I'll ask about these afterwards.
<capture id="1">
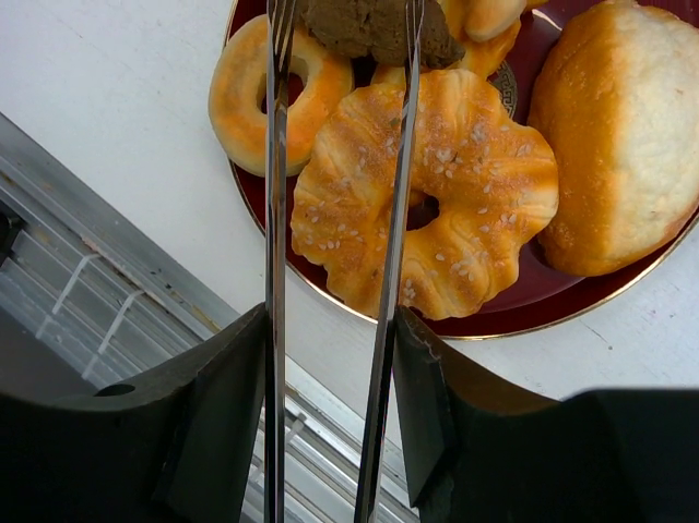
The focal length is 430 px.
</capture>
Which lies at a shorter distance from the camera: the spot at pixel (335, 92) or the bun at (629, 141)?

The bun at (629, 141).

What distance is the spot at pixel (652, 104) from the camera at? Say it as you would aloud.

Twenty centimetres.

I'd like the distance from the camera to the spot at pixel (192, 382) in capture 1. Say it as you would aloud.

Eight centimetres.

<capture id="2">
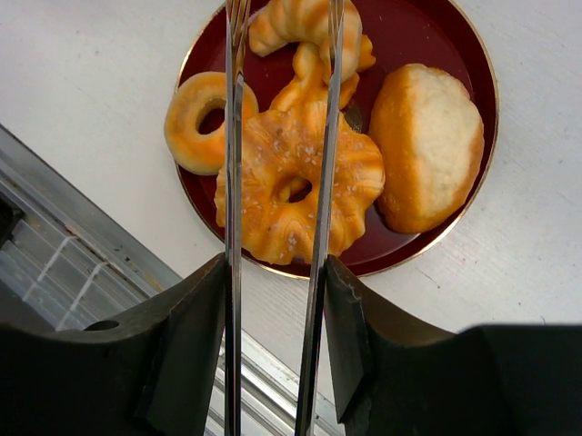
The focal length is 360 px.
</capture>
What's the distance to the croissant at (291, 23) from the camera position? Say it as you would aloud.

Thirty-one centimetres.

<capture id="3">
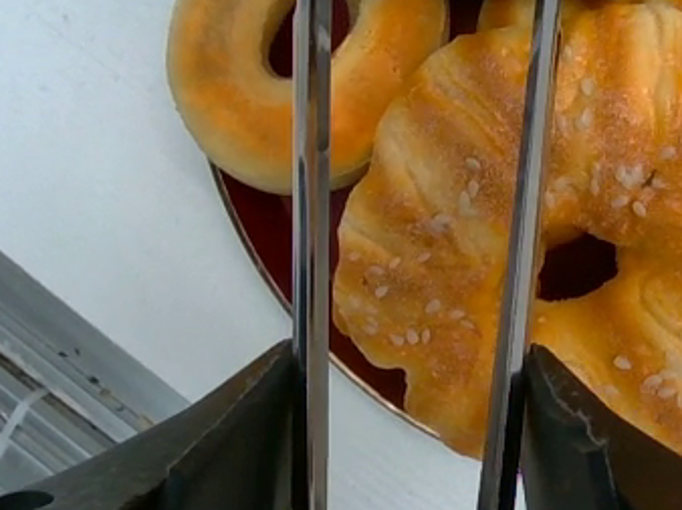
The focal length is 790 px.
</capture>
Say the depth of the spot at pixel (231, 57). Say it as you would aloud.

Twenty-four centimetres.

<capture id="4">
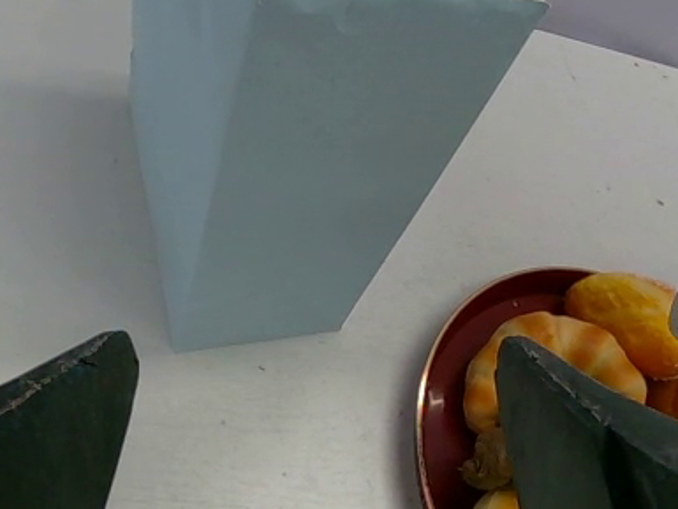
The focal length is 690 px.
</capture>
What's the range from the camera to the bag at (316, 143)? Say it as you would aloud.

Twenty-nine centimetres.

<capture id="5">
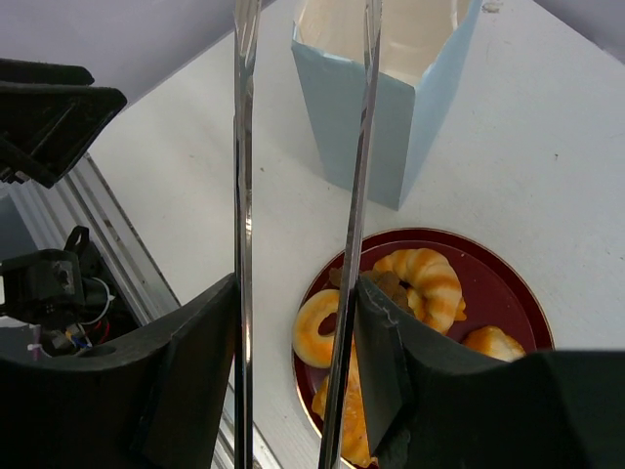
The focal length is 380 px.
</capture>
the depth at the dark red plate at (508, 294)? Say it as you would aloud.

Forty-seven centimetres.

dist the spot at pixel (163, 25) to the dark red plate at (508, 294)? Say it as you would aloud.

Sixty-five centimetres.

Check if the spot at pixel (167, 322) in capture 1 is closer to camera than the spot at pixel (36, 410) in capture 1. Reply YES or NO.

NO.

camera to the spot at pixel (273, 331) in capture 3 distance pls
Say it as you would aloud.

Thirty-one centimetres.

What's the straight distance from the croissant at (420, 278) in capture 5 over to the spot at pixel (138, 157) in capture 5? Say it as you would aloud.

Forty-eight centimetres.

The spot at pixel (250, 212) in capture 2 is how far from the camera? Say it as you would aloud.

Thirty centimetres.

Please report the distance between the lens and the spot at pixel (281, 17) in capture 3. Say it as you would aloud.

Twenty-five centimetres.

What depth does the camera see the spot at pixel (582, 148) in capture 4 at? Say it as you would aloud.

Sixty-five centimetres.

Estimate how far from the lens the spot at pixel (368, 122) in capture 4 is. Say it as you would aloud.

Twenty-eight centimetres.

